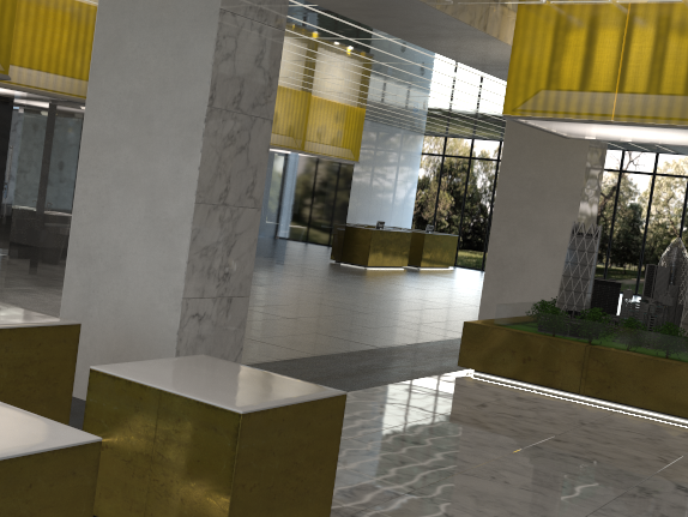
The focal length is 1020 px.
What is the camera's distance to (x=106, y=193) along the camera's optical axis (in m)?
11.1

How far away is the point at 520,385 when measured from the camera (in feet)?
58.8

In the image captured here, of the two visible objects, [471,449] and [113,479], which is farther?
[471,449]

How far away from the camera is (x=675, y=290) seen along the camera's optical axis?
20.5 meters

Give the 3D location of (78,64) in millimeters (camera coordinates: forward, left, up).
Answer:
(20116, 5128, 3914)

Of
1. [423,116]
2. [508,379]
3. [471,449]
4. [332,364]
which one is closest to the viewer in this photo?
[471,449]

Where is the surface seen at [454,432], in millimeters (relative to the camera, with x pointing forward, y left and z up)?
(13298, -1200, -2048)

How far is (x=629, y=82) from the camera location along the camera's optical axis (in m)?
16.8

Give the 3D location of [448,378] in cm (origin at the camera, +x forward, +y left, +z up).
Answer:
(1740, -150, -185)

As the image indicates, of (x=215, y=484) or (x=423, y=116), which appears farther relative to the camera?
(x=423, y=116)

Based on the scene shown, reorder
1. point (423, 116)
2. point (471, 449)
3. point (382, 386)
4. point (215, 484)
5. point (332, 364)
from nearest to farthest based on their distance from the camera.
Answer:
point (215, 484) → point (471, 449) → point (382, 386) → point (332, 364) → point (423, 116)

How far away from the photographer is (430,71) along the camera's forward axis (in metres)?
27.0

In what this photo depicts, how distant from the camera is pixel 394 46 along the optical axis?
23088 mm

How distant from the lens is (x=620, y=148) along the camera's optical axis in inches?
1864

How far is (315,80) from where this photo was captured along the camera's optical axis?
31649 mm

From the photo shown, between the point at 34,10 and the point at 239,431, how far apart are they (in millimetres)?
14132

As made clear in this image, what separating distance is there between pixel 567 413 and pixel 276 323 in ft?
20.5

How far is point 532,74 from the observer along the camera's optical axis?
17.4 meters

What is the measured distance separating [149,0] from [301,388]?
499 centimetres

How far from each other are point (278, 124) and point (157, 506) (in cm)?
2767

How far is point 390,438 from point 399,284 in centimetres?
2290

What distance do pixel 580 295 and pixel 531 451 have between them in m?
7.05
